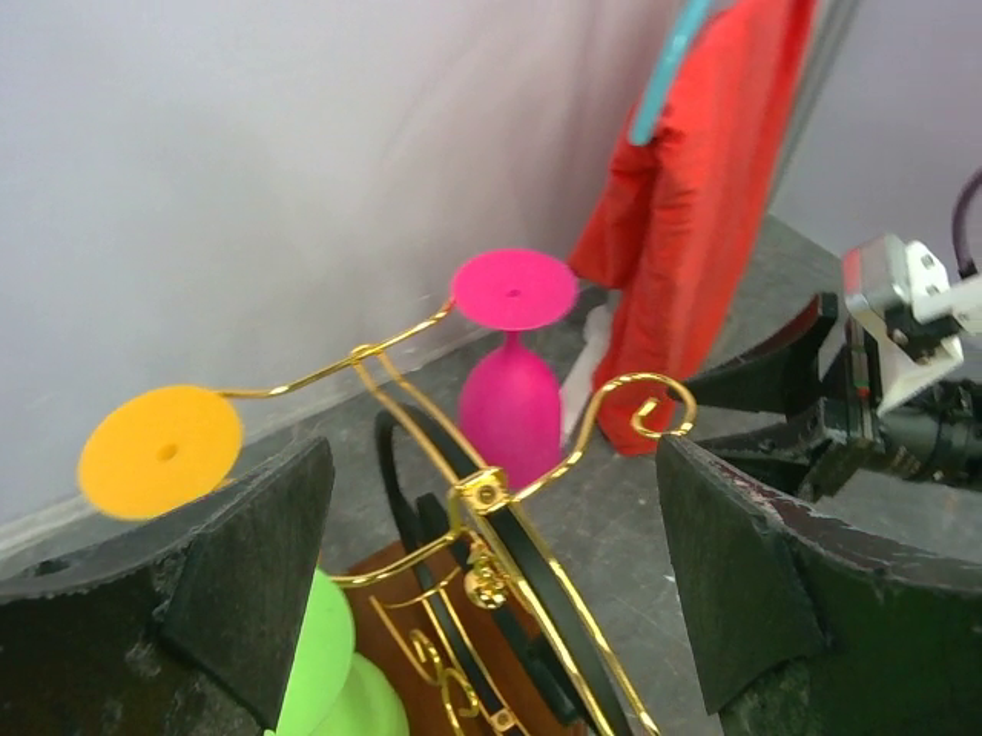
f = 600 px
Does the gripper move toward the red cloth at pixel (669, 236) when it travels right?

yes

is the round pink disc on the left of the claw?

no

